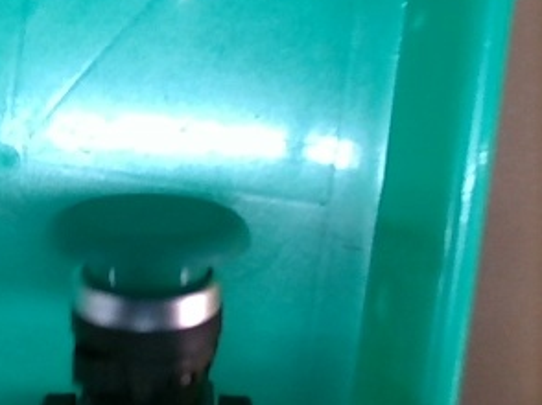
Prompt: Determine the distance from the surface at (17, 159) to the surface at (281, 100). In centimetres, please. Round it.
Response: 8

Prompt: Determine the distance from the surface at (404, 168) to the surface at (113, 341). In centimetres, please. Round it.
Response: 10

Prompt: Determine the distance from the surface at (255, 267) to the surface at (384, 376). In centimetres, please. Round it.
Response: 5

